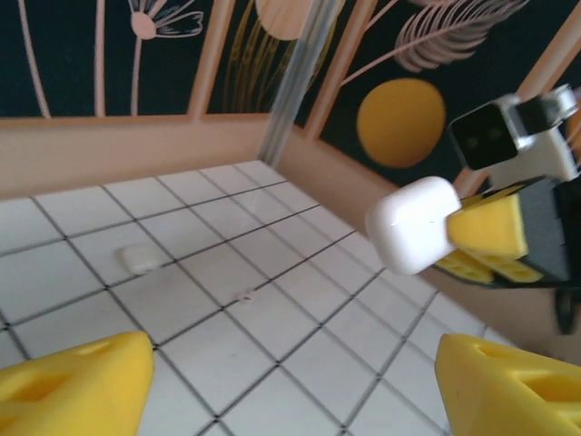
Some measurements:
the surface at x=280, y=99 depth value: 83.4 cm
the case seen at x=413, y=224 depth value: 18.5 cm
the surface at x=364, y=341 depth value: 51.0 cm
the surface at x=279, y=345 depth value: 45.0 cm
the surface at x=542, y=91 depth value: 58.7 cm
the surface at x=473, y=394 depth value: 7.4 cm
